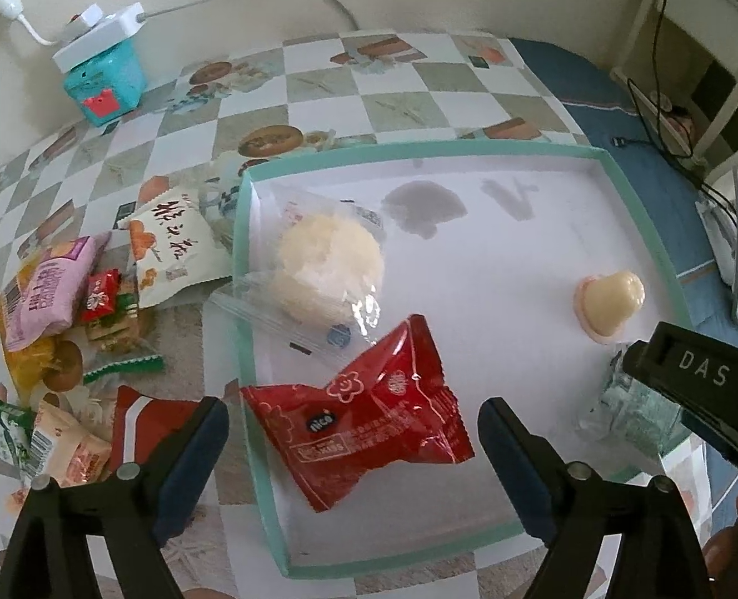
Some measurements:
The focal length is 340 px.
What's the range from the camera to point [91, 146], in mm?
263 mm.

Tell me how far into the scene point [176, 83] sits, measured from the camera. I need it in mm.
298 mm.

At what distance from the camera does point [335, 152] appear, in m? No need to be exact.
0.20 m.

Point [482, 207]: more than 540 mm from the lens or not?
No.

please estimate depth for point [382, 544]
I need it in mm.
144 mm.

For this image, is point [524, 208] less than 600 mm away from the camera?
Yes.

